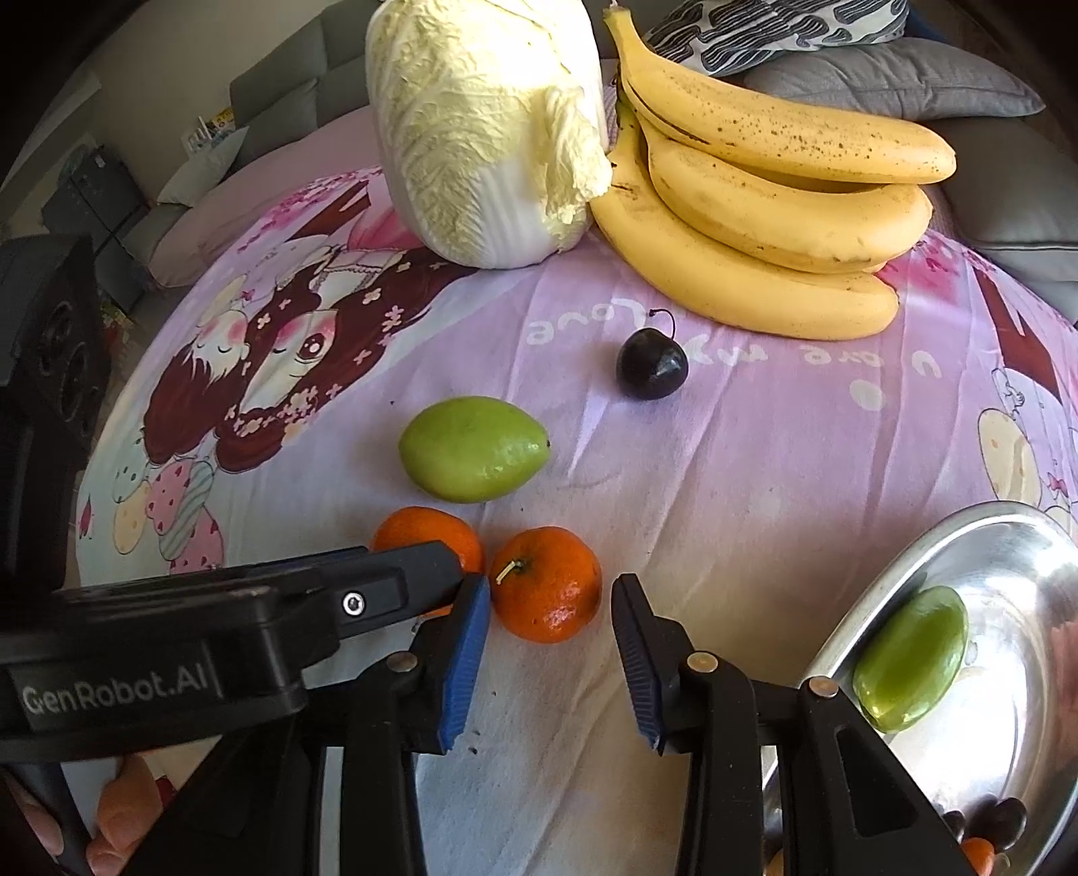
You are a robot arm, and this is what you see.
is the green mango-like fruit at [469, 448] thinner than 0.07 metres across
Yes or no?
Yes
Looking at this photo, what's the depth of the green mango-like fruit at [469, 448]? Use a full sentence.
Seen from the camera, the green mango-like fruit at [469, 448] lies at a depth of 0.135 metres.
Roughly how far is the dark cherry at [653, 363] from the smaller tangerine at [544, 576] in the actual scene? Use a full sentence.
The distance separating the dark cherry at [653, 363] and the smaller tangerine at [544, 576] is roughly 0.089 metres.
